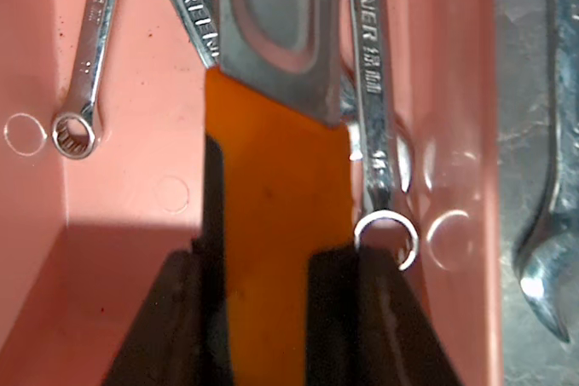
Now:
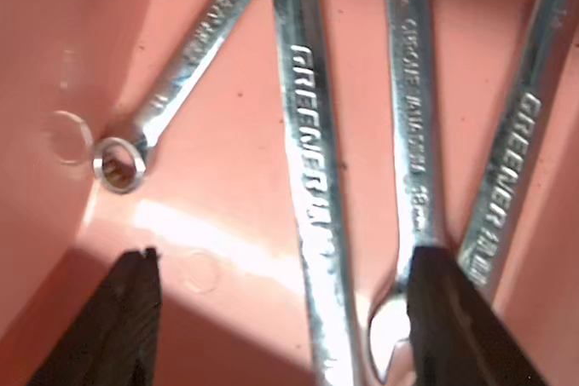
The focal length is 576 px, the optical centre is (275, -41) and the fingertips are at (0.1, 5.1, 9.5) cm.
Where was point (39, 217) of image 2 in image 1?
[25, 212]
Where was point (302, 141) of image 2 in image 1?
[208, 46]
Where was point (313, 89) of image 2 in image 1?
[200, 1]
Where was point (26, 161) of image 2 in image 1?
out of view
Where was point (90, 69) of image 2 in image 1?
[23, 70]
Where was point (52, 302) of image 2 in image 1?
[60, 271]
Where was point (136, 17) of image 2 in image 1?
[46, 12]
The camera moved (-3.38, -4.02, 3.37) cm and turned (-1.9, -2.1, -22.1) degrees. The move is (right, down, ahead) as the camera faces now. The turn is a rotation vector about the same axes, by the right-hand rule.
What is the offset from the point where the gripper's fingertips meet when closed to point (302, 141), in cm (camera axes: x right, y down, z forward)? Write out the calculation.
Match in image 1: (208, 46)
Lens distortion: small
Corrected for the turn = (208, 46) rotated by (1.9, 2.1, 22.1) degrees = (205, -1)
Parallax in y = -1 − 141 = -142 px
Pixels from centre = -1 − (-41) = 40 px
Depth = (focal length × move down − pixels from centre × move ahead) ÷ parallax = (576 × (-4.02) − 40 × 3.37) ÷ (-142) = (-2315.52 − 134.8) ÷ (-142) = -2450.32 ÷ (-142) = 17.3 cm
Right of the camera ≈ 0.8 cm
Down from the camera ≈ 5.1 cm
Offset = (right, down, depth) − fingertips = (0.8, 5.1, 17.3) − (0.1, 5.1, 9.5) = (0.7, 0.0, 7.8) cm
Is that point where the fingertips would close? no
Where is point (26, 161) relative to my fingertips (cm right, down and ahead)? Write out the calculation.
Match in image 1: out of view, so can't triangulate
Depth by eye ≈ 15.8 cm
Right of the camera ≈ -6.8 cm
Down from the camera ≈ 5.2 cm
Offset = (right, down, depth) − fingertips = (-6.8, 5.2, 15.8) − (0.1, 5.1, 9.5) = (-6.9, 0.1, 6.3) cm
Is that point where the fingertips would close? no
